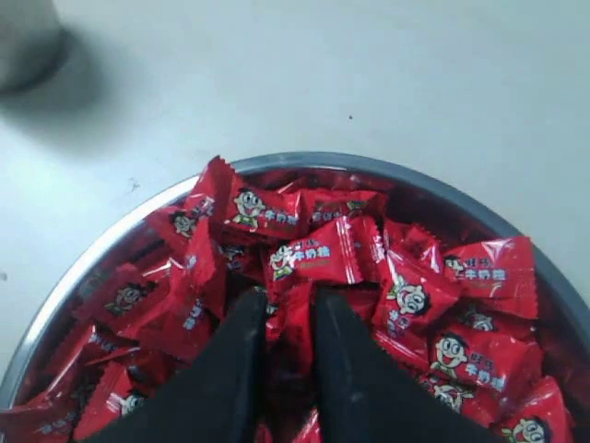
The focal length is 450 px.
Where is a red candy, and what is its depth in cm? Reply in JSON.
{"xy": [320, 257], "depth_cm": 18.1}
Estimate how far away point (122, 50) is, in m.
0.281
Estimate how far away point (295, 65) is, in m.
0.265
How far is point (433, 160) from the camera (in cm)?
23.5
